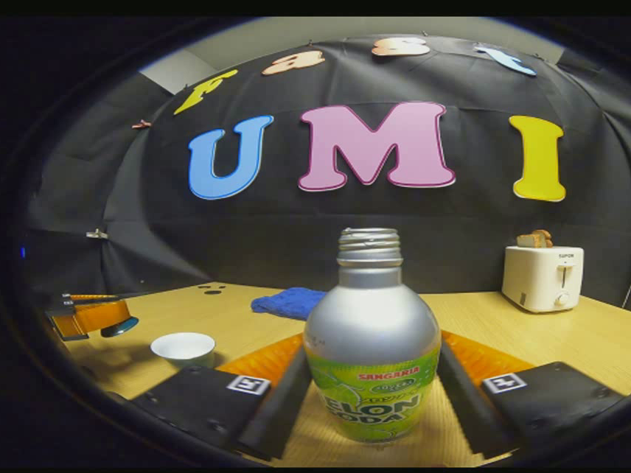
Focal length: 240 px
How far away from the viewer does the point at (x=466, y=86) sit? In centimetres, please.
about 43.1 cm
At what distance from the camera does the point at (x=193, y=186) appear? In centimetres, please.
about 64.4 cm
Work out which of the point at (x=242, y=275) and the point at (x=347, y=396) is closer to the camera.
the point at (x=347, y=396)
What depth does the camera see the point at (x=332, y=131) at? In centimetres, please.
about 55.1 cm
